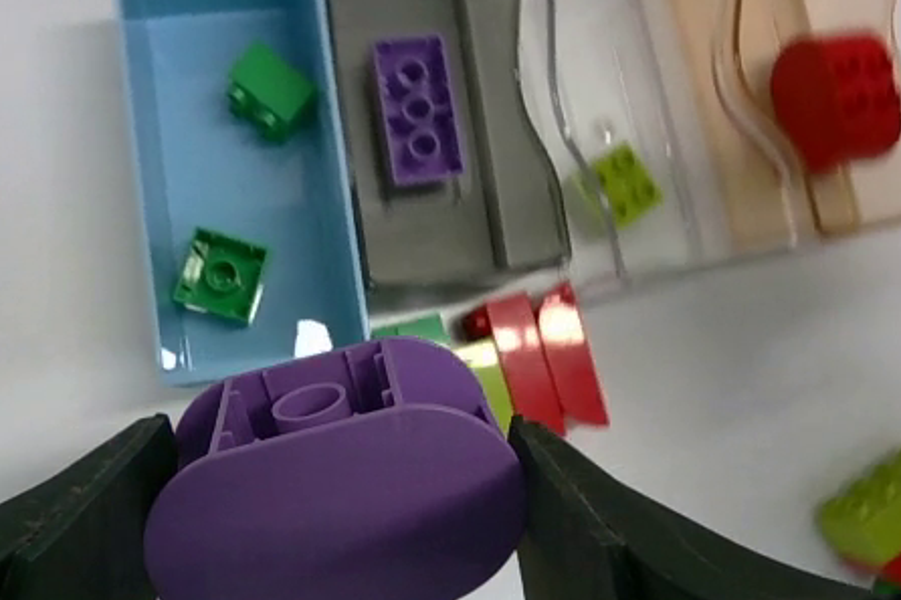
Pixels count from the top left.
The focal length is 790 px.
If a radar at the camera scanned the scene, which of the purple rounded lego at x=344, y=495 or the red lego at x=839, y=108 would give the shorter echo delay?
Answer:
the purple rounded lego
Would moving the red lego at x=839, y=108 leftward in the camera view bring it horizontally closer to the purple brick at x=413, y=77?
Answer:
yes
If you extend the line from the red lego at x=839, y=108 through the purple brick at x=413, y=77 beyond the purple brick at x=413, y=77, does it keep heading right or left horizontally?
Answer:
left
Would the lens need a longer focus distance for the purple brick at x=413, y=77 than for the purple rounded lego at x=344, y=495?
Answer:
yes
